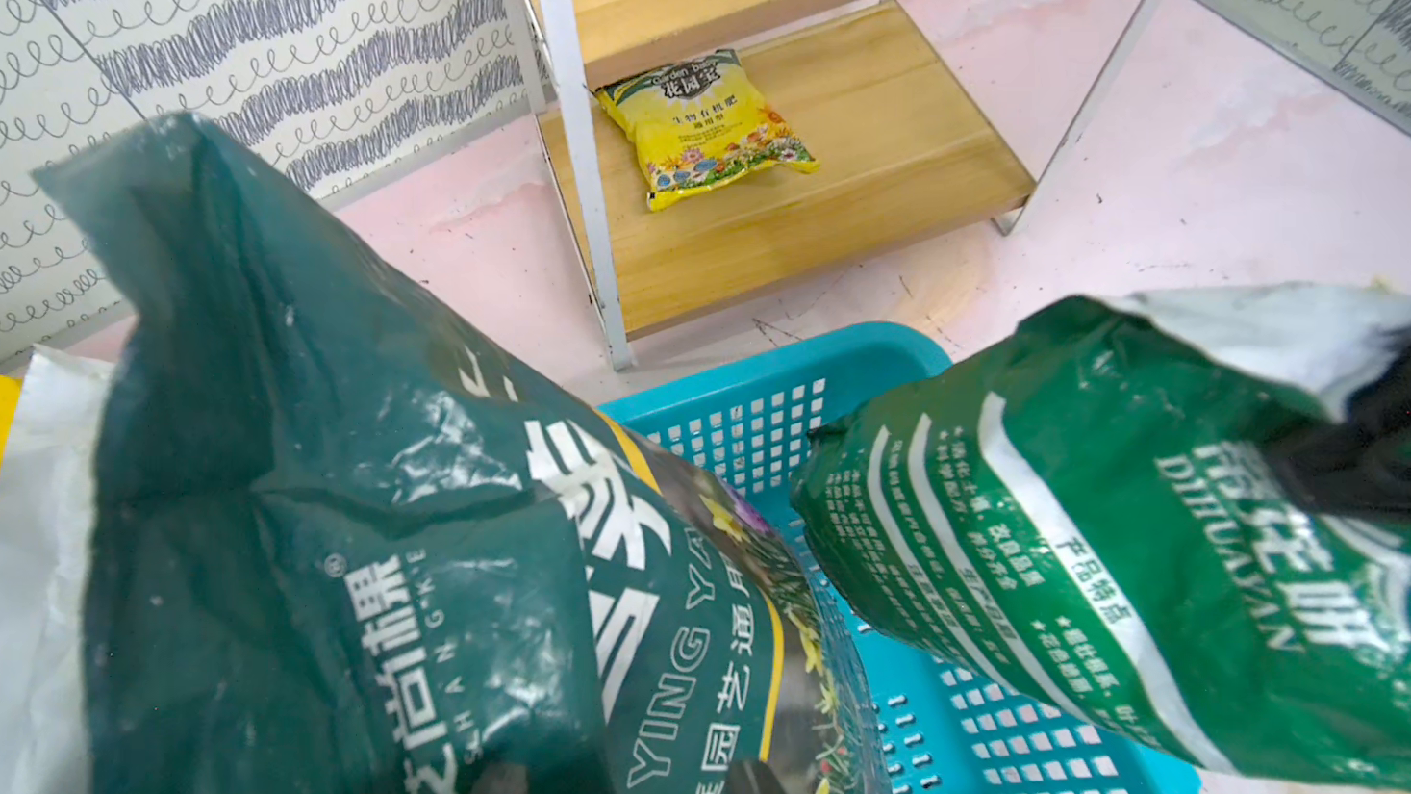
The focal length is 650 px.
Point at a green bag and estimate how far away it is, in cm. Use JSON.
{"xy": [1045, 510], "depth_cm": 14.0}
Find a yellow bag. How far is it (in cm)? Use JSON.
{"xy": [705, 129], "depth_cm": 42.3}
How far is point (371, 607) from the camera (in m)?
0.09
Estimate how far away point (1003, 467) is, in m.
0.14
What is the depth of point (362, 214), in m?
0.52
